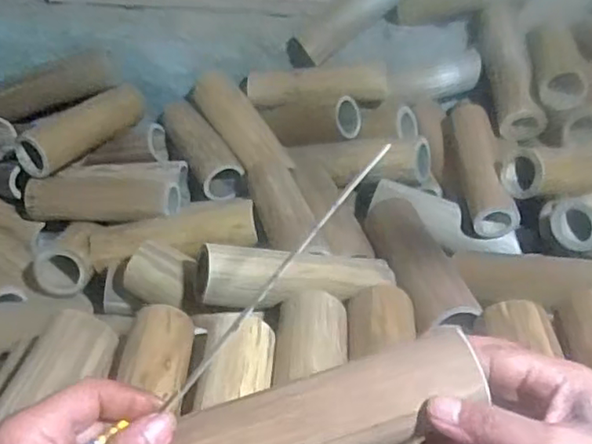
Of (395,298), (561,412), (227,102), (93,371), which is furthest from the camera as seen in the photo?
(227,102)

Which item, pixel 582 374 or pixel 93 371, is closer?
pixel 582 374

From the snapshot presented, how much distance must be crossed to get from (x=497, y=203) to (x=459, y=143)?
0.103m

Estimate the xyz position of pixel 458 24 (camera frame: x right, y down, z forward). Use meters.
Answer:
(0.221, -0.269, 0.860)

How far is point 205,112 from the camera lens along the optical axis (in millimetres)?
797

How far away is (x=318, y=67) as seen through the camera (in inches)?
31.82

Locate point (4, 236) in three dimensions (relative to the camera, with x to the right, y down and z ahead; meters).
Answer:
(-0.346, 0.017, 0.728)

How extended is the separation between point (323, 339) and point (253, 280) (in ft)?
0.267

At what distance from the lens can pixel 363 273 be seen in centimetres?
56.1

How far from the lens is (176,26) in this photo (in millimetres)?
813

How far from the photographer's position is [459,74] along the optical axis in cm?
80.4

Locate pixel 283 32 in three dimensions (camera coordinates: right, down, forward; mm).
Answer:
(-17, -248, 818)

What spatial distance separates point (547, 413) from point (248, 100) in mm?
573

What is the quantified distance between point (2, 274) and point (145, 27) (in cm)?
35.9

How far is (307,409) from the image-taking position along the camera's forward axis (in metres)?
0.334

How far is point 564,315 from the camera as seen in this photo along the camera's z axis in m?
0.479

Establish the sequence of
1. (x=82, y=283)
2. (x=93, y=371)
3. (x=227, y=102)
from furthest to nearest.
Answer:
(x=227, y=102), (x=82, y=283), (x=93, y=371)

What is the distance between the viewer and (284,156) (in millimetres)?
749

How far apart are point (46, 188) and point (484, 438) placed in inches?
22.73

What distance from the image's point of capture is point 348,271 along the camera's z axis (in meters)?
0.561

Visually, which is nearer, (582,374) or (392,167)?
(582,374)

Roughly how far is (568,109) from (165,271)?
1.589 feet

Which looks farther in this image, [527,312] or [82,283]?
[82,283]
